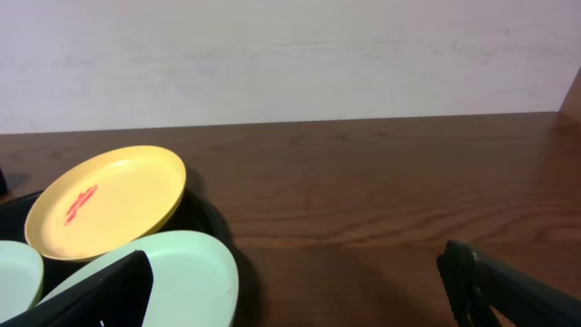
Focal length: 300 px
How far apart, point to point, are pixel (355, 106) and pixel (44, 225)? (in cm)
about 52.8 cm
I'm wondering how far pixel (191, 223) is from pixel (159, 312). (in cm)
about 12.2 cm
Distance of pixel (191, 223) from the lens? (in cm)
about 36.6 cm
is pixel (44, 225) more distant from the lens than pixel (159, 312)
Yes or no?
yes
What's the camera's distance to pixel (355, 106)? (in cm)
about 59.9 cm
